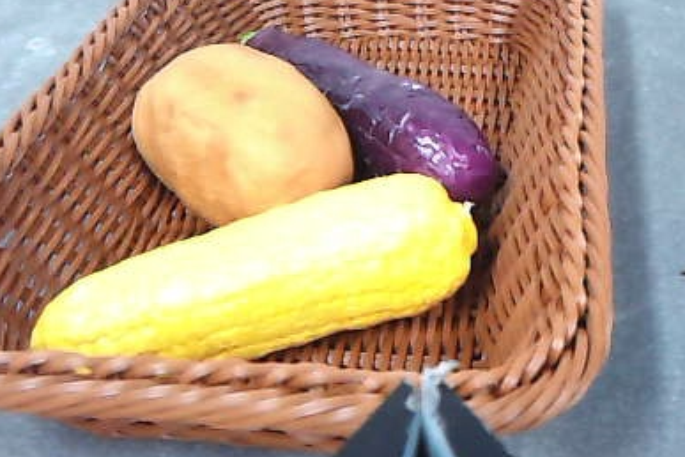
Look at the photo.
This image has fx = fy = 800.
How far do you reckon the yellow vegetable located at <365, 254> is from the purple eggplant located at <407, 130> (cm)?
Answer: About 5.9 centimeters.
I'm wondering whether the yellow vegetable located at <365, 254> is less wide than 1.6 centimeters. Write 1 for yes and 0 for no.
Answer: 0
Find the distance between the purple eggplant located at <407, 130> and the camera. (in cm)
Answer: About 26.8 centimeters.
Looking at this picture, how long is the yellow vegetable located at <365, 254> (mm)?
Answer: About 130 millimeters.
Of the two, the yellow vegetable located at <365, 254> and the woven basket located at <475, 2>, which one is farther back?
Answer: The woven basket.
